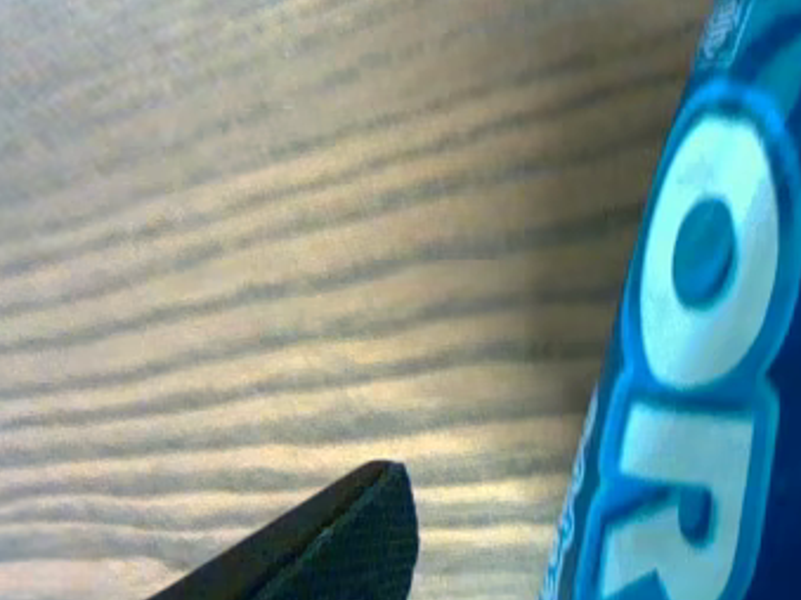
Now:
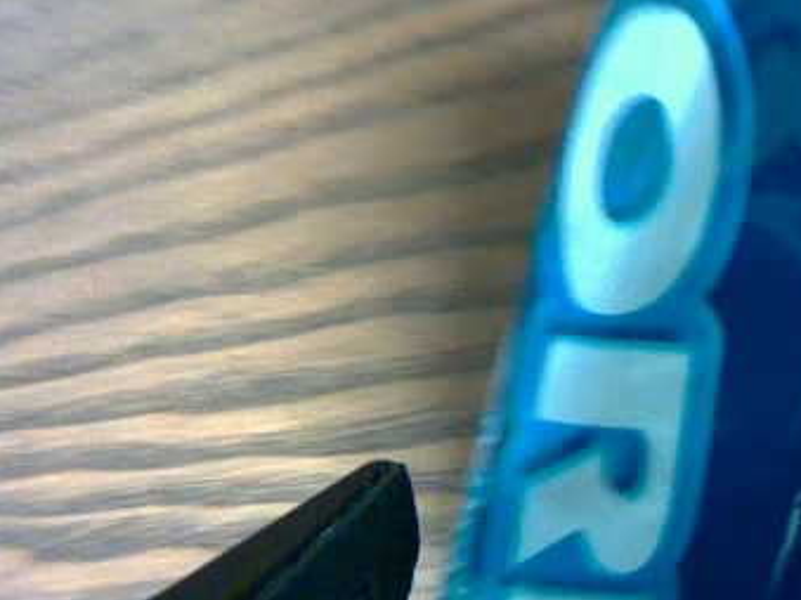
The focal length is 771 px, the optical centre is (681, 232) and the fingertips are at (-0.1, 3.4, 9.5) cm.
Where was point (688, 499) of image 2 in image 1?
[750, 548]
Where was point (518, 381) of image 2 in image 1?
[602, 440]
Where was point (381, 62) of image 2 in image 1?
[476, 135]
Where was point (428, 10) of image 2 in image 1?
[516, 91]
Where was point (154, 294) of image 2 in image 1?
[275, 337]
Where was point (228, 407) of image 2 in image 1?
[338, 440]
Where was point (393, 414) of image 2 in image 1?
[486, 452]
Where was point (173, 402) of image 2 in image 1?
[291, 434]
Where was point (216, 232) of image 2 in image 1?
[327, 284]
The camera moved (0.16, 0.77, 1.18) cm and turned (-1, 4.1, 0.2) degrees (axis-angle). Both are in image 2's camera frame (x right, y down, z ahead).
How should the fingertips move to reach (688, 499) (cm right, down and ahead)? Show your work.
Match in image 1: (750, 548)
Lens distortion: small
Corrected for the turn = (750, 548) rotated by (1, -4.1, -0.2) degrees = (695, 531)
Disparity in y = 531 - 499 = 32 px
Pixels from centre = 531 - 232 = 299 px
Depth = (focal length * move down - pixels from centre * move ahead) / disparity = (771 * 0.77 - 299 * 1.18) / 32 = (593.67 - 352.82) / 32 = 240.85 / 32 = 7.5 cm
Right of the camera = (x - centre x) * depth / focal length = (688 - 681) * 7.5 / 771 = 0.1 cm
Down from the camera = (y - centre y) * depth / focal length = (499 - 232) * 7.5 / 771 = 2.6 cm
From the fingertips = (right, down, depth) - fingertips = (0.1, 2.6, 7.5) - (-0.1, 3.4, 9.5) = (0.2, -0.8, -2.0) cm
Would closing now pinch that exact spot? maybe
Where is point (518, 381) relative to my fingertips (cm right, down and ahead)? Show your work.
Match in image 1: (602, 440)
Lens distortion: small
Corrected for the turn = (602, 440) rotated by (1, -4.1, -0.2) degrees = (547, 428)
Disparity in y = 428 - 381 = 47 px
Pixels from centre = 428 - 232 = 196 px
Depth = (focal length * move down - pixels from centre * move ahead) / disparity = (771 * 0.77 - 196 * 1.18) / 47 = (593.67 - 231.28) / 47 = 362.39 / 47 = 7.7 cm
Right of the camera = (x - centre x) * depth / focal length = (518 - 681) * 7.7 / 771 = -1.6 cm
Down from the camera = (y - centre y) * depth / focal length = (381 - 232) * 7.7 / 771 = 1.5 cm
From the fingertips = (right, down, depth) - fingertips = (-1.6, 1.5, 7.7) - (-0.1, 3.4, 9.5) = (-1.5, -1.9, -1.8) cm
Would closing now pinch that exact spot? no
